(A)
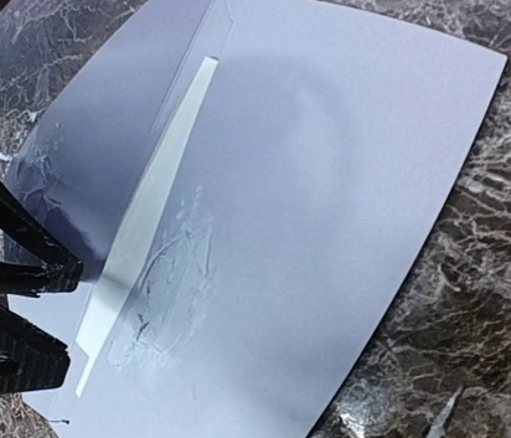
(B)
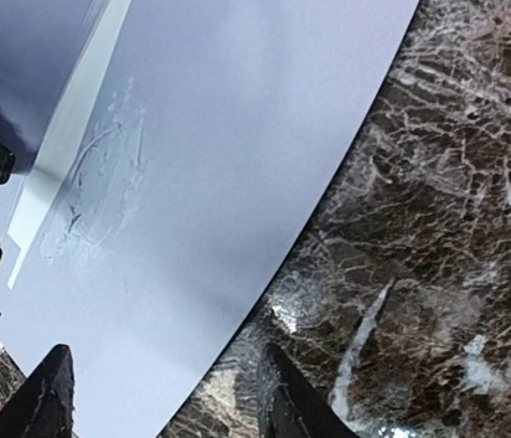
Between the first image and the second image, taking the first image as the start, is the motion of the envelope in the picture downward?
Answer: no
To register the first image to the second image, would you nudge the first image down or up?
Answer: up
